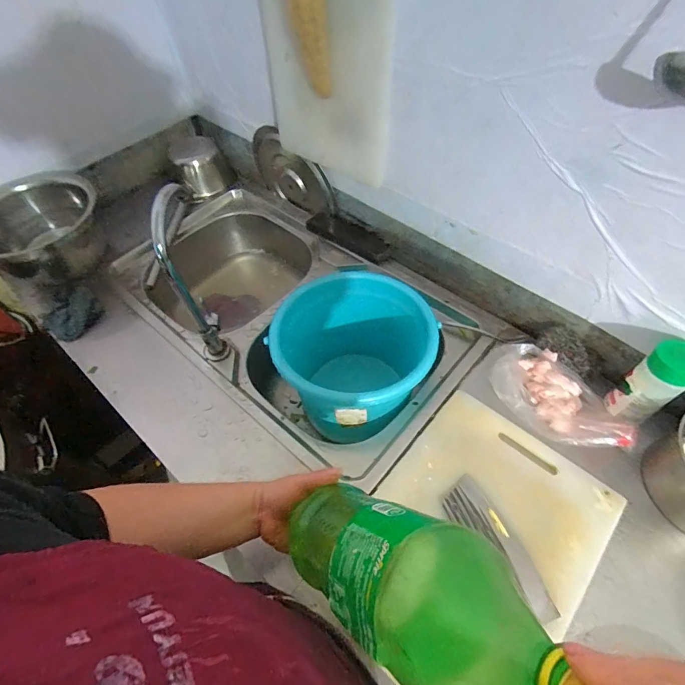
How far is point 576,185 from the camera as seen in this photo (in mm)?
533

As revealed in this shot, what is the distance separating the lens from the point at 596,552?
533mm

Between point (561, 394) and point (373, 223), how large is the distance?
50.5cm

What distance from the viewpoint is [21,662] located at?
0.463 feet

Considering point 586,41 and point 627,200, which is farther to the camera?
point 627,200

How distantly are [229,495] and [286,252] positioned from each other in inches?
33.11

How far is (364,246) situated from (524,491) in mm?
596

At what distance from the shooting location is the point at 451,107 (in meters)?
0.581

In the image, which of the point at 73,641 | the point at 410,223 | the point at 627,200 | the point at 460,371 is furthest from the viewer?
the point at 410,223

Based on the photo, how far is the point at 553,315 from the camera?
27.72 inches

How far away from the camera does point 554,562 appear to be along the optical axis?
0.535 meters

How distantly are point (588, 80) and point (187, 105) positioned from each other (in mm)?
1047

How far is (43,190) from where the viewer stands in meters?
0.884

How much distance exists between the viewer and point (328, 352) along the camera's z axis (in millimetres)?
907

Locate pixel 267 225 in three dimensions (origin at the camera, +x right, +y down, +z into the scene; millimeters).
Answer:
(-205, -320, 1091)

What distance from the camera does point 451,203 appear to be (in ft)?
2.288

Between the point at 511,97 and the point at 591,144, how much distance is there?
0.118 m

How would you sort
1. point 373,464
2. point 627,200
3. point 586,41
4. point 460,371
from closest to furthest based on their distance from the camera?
point 586,41 < point 627,200 < point 373,464 < point 460,371

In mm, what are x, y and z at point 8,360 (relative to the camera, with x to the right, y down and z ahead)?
(-846, 46, 1016)

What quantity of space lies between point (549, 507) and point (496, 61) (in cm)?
60.5

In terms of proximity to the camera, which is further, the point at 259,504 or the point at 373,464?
the point at 373,464

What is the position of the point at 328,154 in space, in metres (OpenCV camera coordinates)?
(-0.031, -0.418, 0.891)

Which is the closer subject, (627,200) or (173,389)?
(627,200)
